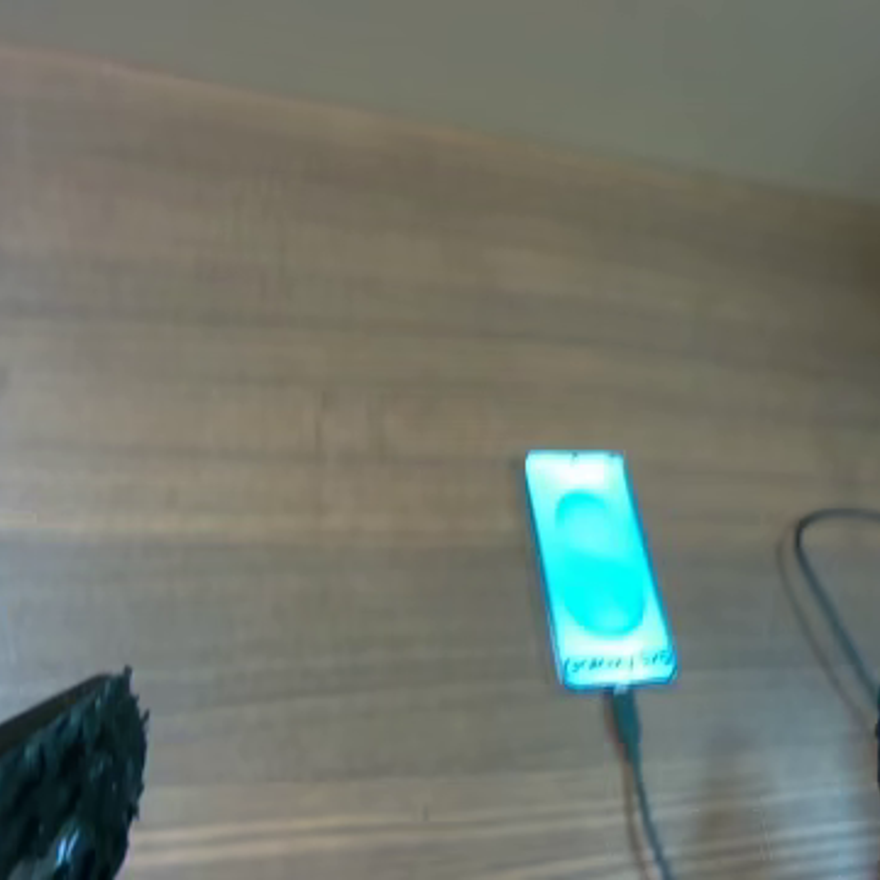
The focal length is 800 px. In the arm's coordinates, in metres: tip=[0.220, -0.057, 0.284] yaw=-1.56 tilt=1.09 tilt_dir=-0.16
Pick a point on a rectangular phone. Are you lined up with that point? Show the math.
Rectangular phone: at (614, 651)
Spot straight below the gripper: below the image
Gap right in the image ~ 0.149 m
Gap up in the image ~ 0.130 m
Image right, in the arm's axes = (cos(yaw), sin(yaw)) = (cos(-1.56), sin(-1.56)) = (0.011, -1.000)
Image up, in the arm's axes = (-sin(yaw), cos(yaw)) = (1.000, 0.011)
Move = gap right * image right + gap up * image up = 0.149 * (0.011, -1.000) + 0.130 * (1.000, 0.011) = (0.132, -0.148) m
Goal = tip + move = (0.220, -0.057) + (0.132, -0.148) = (0.352, -0.205) m
Length of the move = sqrt(0.132**2 + (-0.148)**2) = 0.198 m
Lined up (within 0.02 m)? 0.198 >= 0.02, so no
